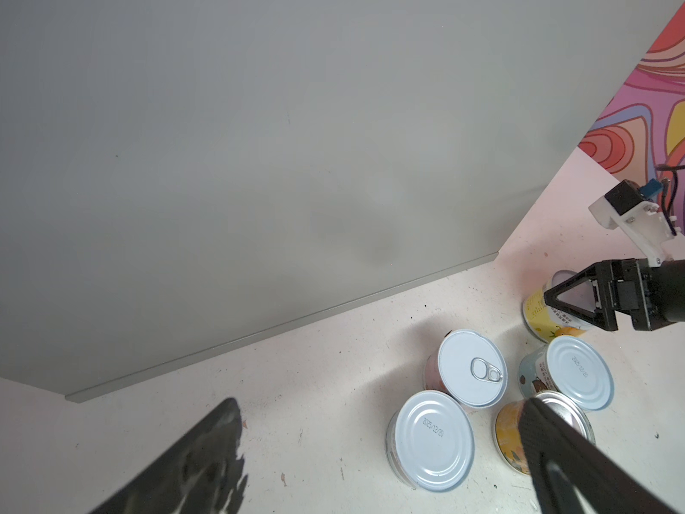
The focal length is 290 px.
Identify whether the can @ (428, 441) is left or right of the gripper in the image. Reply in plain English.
Relative to the gripper, the can @ (428, 441) is on the right.
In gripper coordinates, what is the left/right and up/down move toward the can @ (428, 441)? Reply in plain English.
To line the gripper up with the can @ (428, 441) in its own frame, it should move 0.044 m to the right and 0.171 m down.
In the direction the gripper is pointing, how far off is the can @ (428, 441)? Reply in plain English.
Projected onto the approach axis, the distance from the fingertips to the can @ (428, 441) comes to 0.098 m.
